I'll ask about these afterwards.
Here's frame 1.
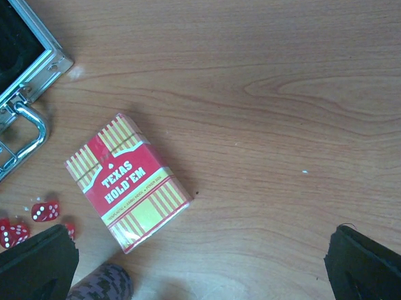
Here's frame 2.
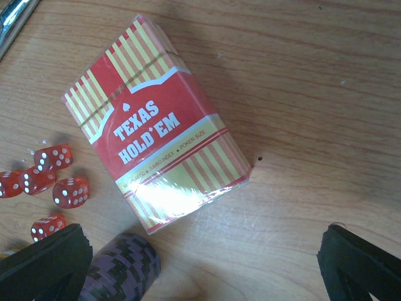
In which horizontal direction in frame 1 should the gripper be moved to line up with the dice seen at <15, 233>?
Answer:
left
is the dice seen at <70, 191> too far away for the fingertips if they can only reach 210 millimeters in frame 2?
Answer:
no
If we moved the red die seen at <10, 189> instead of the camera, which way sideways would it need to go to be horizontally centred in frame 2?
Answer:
right
